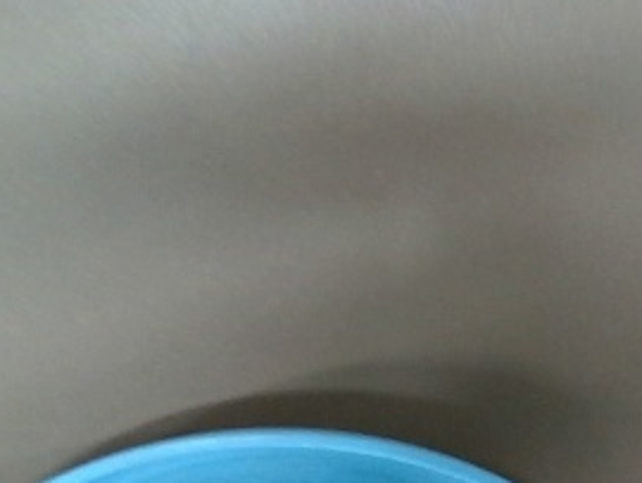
1. Distance of point 476,253 relative to point 310,396? [inches] No need to be exact. Return JSON.
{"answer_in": 2}
2. Could you estimate how far point 507,324 is from the camera? [inches] No need to be exact. Return JSON.
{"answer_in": 8}
3. In three-dimensional space, how far apart are point 165,419 and point 583,260? [inches] No need to be exact. Return JSON.
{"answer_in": 4}
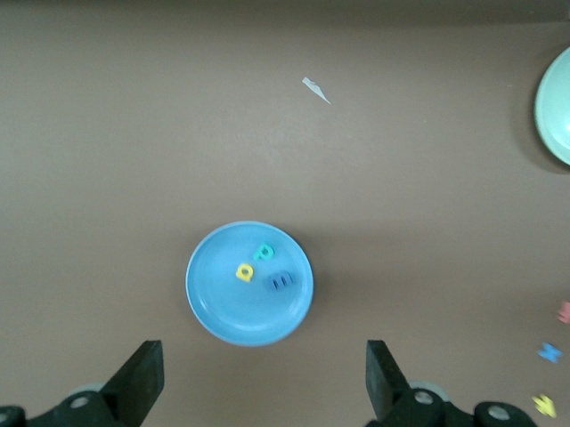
4. Distance of point 52,197 relative to point 387,101? [inches] No need to be exact. Return JSON.
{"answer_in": 22}
5. Could you estimate how far point 321,278 is from the camera? [inches] No need to be exact. Return JSON.
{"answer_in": 22}
6. In three-dimensional space, how far apart are point 321,278 and point 219,354? [inches] No need to be exact. Return JSON.
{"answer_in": 8}
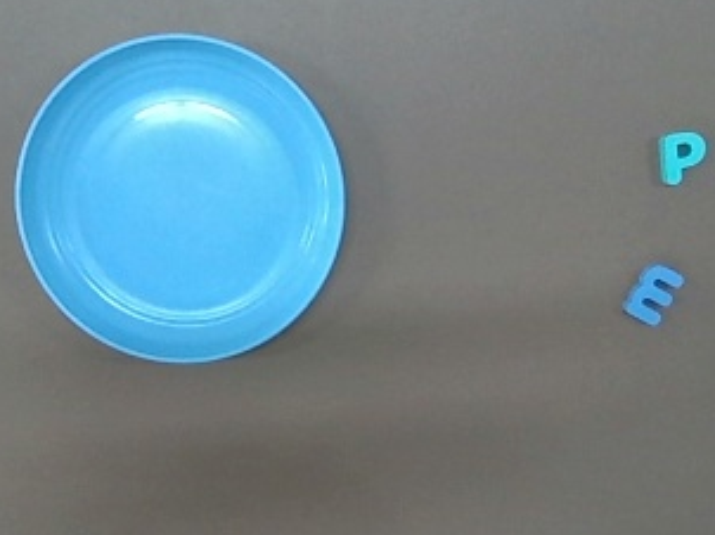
7. Distance of point 590,43 relative to point 581,517? [inches] No need to be exact. Return JSON.
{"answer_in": 12}
8. Could you estimate how far point 183,69 is from the camera? [inches] No need to be exact. Return JSON.
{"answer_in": 22}
9. In three-dimensional space, how far apart are point 415,105 and point 313,453? [inches] No need to be exact. Return JSON.
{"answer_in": 9}
